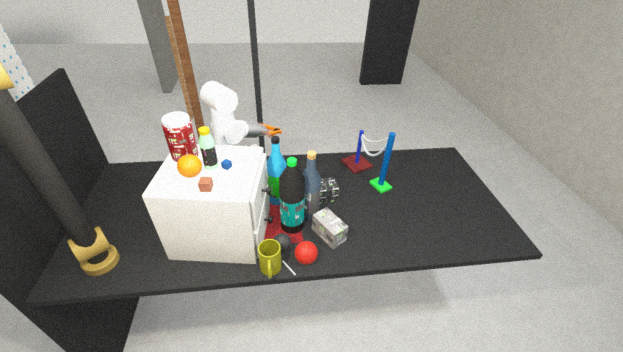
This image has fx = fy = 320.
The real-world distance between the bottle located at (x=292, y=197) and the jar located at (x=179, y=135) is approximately 1.3 feet.
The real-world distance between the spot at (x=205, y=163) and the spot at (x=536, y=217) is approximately 7.8 feet.
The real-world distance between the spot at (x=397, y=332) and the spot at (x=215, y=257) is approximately 3.6 feet.
